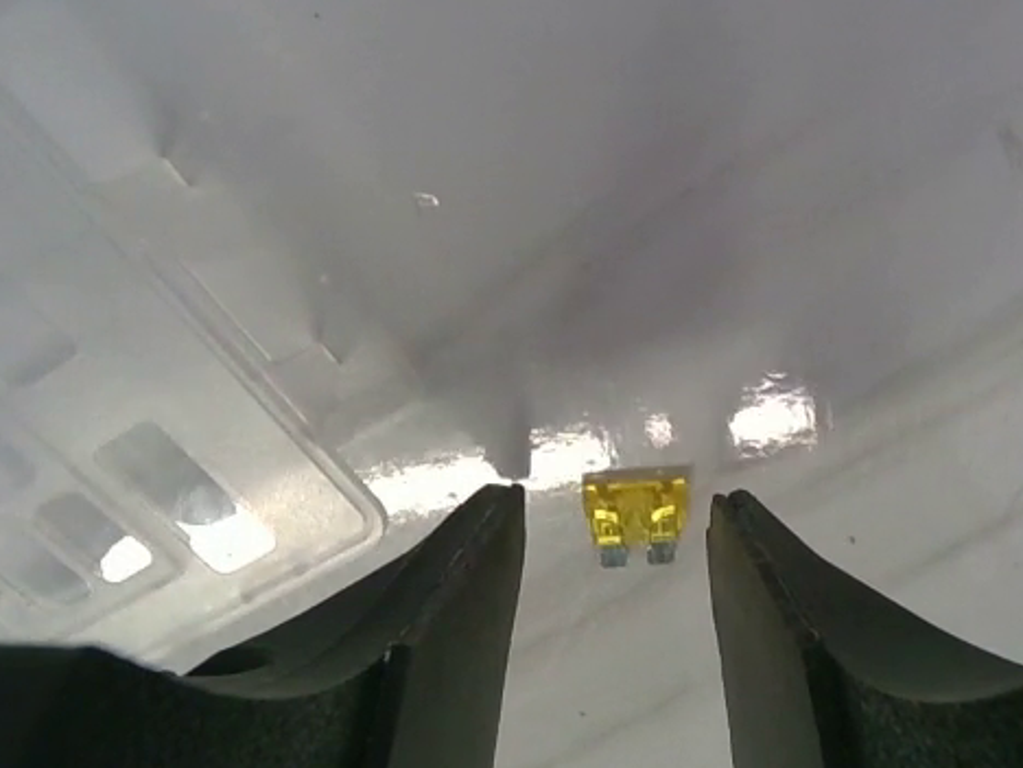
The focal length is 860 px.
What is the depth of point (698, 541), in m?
0.167
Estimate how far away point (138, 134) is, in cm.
12.2
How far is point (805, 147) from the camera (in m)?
0.129
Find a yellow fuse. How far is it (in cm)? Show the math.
Location: (637, 506)
Edge pixels: (588, 521), (686, 512)
Size in the image = √((686 − 588)² + (521 − 512)²) = 98 px
Actual size ≈ 1.8 cm
Distance = focal length × actual size ÷ size in the image = 860 × 1.8 ÷ 98 = 15.8 cm
